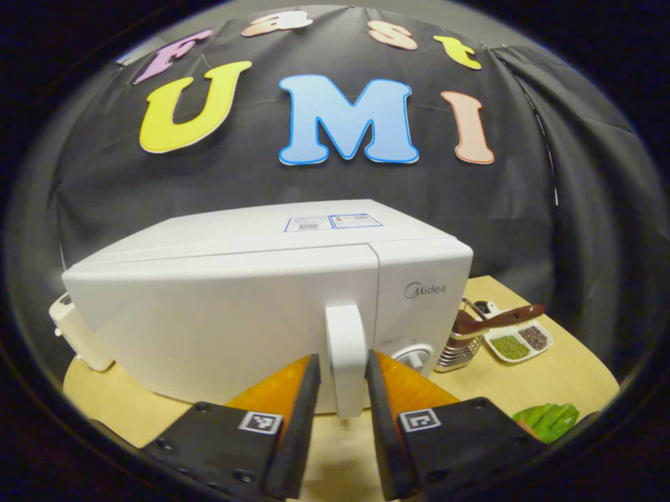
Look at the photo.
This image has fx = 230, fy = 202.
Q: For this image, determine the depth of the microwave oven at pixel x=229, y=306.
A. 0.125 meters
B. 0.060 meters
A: A
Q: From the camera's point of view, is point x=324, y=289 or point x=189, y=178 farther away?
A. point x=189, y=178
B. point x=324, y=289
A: A
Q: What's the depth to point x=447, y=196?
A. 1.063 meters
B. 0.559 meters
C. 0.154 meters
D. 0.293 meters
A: B
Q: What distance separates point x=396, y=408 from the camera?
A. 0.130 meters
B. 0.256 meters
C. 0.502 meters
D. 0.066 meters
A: D
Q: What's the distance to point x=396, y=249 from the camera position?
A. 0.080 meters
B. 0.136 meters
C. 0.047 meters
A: B
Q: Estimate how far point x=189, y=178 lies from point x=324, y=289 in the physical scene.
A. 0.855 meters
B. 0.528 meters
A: B
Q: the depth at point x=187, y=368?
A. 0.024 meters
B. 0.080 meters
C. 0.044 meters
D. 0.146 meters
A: D
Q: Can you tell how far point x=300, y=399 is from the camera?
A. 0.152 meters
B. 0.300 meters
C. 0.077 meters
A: C
